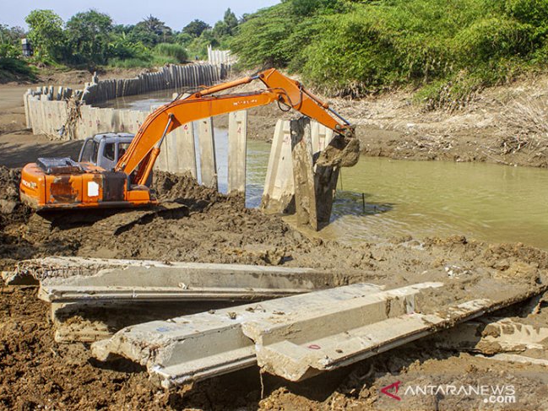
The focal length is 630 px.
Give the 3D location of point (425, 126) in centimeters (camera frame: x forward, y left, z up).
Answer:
(1979, -476, 248)

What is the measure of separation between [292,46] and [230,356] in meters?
32.8

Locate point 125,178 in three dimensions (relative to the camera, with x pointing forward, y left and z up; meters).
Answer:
(9.57, 2.23, 0.41)

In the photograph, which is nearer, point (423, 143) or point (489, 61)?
point (423, 143)

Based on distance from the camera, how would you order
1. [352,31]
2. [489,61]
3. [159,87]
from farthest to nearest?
[159,87], [352,31], [489,61]

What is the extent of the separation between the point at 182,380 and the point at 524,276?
421cm

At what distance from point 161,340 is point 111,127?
12.4 metres

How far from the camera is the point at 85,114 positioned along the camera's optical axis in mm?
17567

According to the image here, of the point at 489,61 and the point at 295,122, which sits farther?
the point at 489,61

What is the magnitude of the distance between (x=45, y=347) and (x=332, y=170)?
683 centimetres

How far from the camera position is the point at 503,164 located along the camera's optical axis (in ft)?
54.7

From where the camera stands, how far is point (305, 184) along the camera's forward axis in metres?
10.9

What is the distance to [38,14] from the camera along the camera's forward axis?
55609mm

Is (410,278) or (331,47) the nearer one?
(410,278)

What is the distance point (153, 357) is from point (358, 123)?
712 inches

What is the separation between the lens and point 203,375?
4.23 meters

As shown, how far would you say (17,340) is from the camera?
17.7 ft

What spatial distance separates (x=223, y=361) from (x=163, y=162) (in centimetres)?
935

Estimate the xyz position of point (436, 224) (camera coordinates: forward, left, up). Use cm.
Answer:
(1120, -289, -33)

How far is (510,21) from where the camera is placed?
2118 centimetres

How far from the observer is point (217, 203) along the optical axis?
11514 millimetres

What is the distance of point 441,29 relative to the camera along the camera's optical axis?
23.8 metres

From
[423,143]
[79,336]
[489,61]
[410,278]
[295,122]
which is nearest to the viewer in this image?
[79,336]
